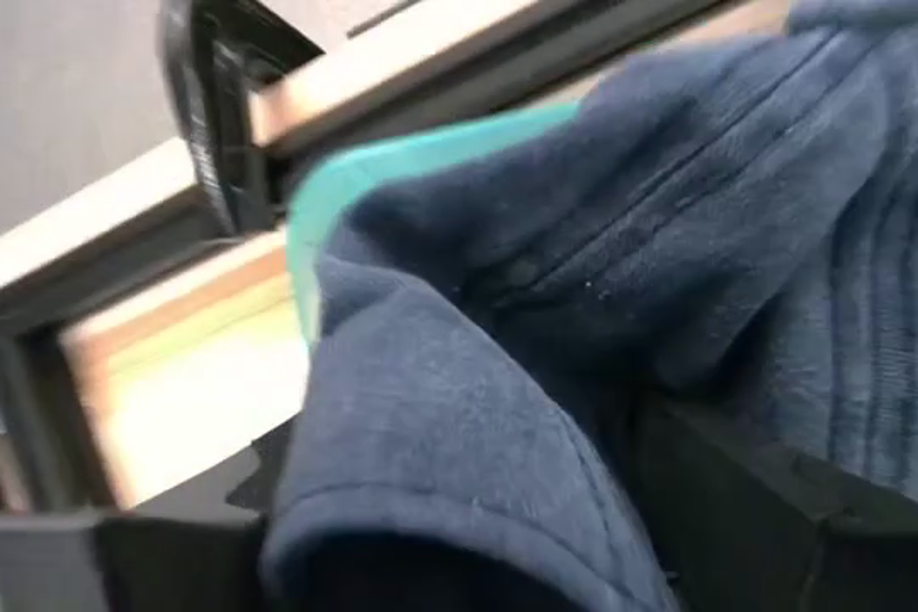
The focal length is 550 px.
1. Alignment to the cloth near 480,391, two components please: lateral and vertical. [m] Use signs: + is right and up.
(-0.01, 0.02)
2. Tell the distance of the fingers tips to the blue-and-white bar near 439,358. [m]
not in this picture
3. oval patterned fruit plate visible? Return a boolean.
false
